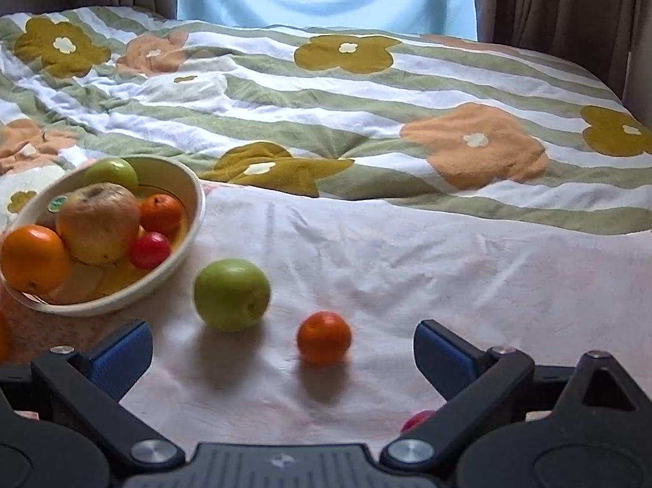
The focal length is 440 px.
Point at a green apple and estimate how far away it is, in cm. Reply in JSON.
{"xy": [231, 290], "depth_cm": 28.6}
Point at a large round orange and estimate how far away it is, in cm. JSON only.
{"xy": [34, 258], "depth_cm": 29.8}
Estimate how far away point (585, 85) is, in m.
0.937
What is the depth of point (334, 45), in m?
1.102
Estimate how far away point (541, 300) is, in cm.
29.4
